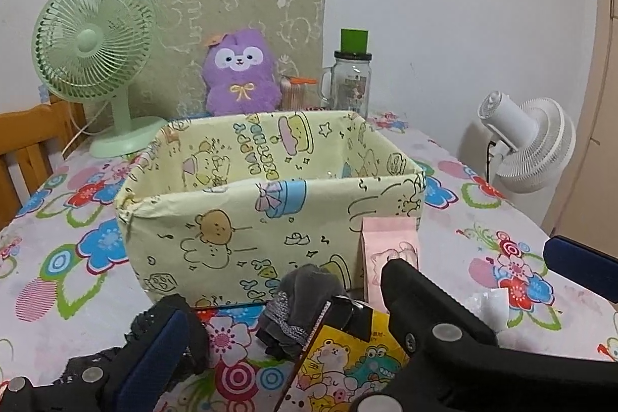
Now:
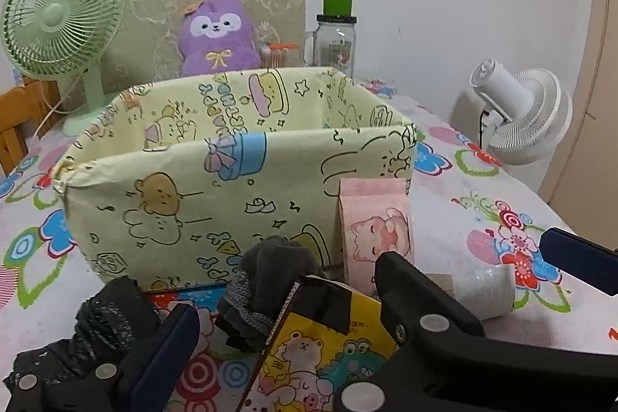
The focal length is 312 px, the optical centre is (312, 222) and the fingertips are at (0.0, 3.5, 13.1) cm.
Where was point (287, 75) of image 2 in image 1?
[312, 118]
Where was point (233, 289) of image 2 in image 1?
[275, 307]
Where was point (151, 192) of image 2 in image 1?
[208, 225]
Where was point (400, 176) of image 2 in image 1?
[412, 215]
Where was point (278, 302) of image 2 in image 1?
[312, 318]
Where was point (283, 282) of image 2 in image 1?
[316, 302]
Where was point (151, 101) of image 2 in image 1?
[189, 136]
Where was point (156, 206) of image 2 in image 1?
[211, 236]
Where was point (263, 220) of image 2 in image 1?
[298, 251]
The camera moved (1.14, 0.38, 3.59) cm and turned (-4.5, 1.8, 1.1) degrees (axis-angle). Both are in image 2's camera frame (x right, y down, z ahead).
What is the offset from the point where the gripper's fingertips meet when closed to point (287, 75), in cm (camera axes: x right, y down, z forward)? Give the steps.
Match in image 1: (312, 118)
Lens distortion: too large to triangulate
Depth ~ 25.7 cm
Right of the camera ~ -2.2 cm
Down from the camera ~ -13.1 cm
From the fingertips = (right, down, depth) - fingertips = (-2.2, -13.1, 25.7) - (0.0, 3.5, 13.1) = (-2.2, -16.6, 12.6) cm
Would closing now pinch that exact spot? no
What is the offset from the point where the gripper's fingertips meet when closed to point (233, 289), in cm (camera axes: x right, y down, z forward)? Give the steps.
Match in image 1: (275, 307)
Lens distortion: small
With the camera's turn undone = (275, 307) rotated by (4.5, -1.8, -1.1) degrees = (267, 282)
Shift in x = 267 - 233 = 34 px
Pixels from centre = 267 - 312 = -45 px
Depth = (focal length * move right - pixels from centre * move ahead) / shift = (312 * 1.14 - (-45) * 3.59) / 34 = (355.68 - (-161.55)) / 34 = 517.23 / 34 = 15.2 cm
Right of the camera ~ -4.0 cm
Down from the camera ~ 3.4 cm
From the fingertips = (right, down, depth) - fingertips = (-4.0, 3.4, 15.2) - (0.0, 3.5, 13.1) = (-4.0, -0.1, 2.1) cm
Would closing now pinch that exact spot? no
